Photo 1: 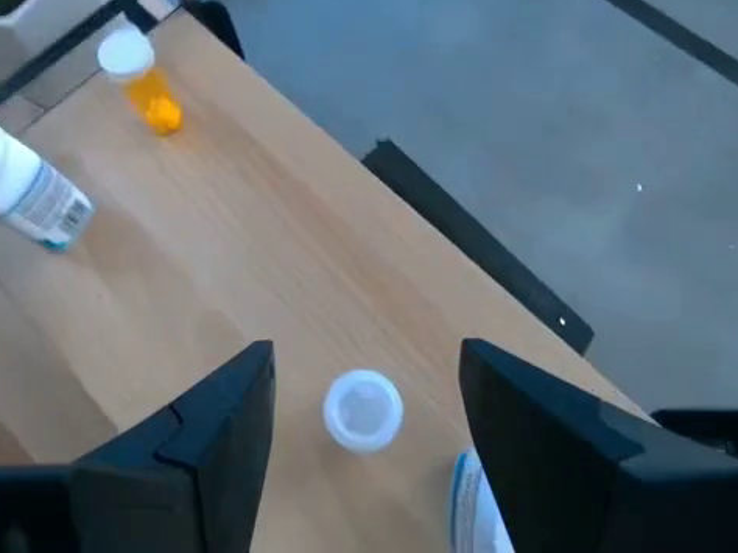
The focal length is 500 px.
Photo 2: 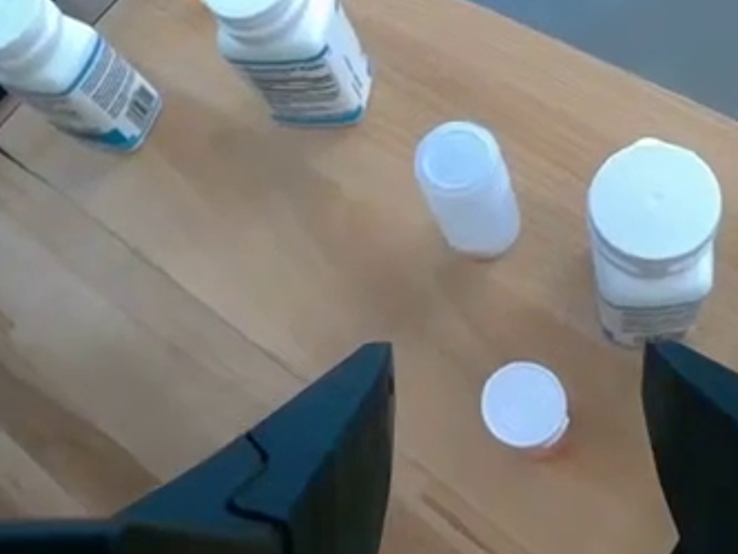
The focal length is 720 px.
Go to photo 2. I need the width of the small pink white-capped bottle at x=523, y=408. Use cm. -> about 2.7cm
